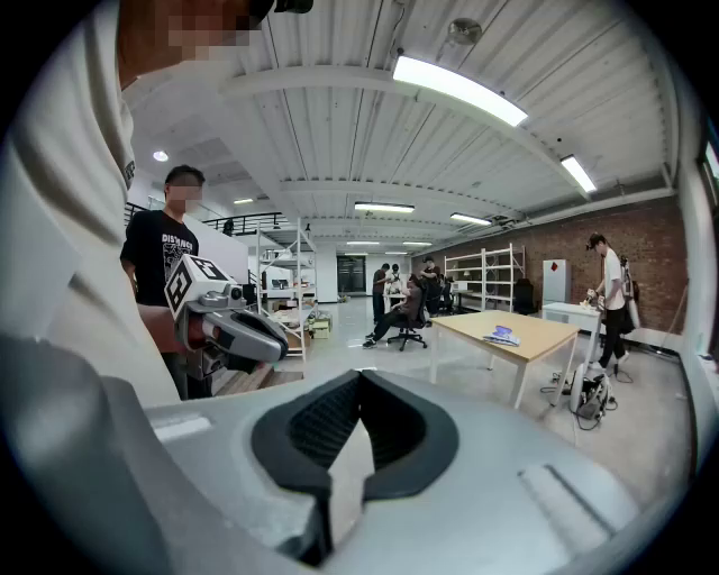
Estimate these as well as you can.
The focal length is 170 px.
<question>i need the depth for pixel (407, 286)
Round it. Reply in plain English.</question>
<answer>By my estimate, pixel (407, 286) is 2.9 m from the camera.</answer>
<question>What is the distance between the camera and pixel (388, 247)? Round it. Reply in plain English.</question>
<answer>The depth of pixel (388, 247) is 5.9 m.</answer>
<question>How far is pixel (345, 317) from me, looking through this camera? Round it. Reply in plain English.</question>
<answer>Pixel (345, 317) sits 5.0 m from the camera.</answer>
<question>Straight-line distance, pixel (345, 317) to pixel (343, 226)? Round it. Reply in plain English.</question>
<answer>Measured in 3D, the distance from pixel (345, 317) to pixel (343, 226) is 2.7 m.</answer>
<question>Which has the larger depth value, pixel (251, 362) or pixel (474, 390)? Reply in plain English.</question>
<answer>Depth comparison of pixel (251, 362) and pixel (474, 390): the farther is pixel (474, 390).</answer>
